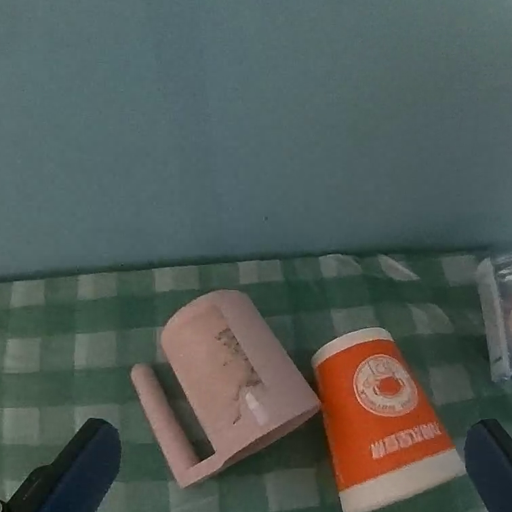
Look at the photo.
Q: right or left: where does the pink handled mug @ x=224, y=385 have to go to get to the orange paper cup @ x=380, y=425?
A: right
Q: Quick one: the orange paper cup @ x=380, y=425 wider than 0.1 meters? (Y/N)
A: N
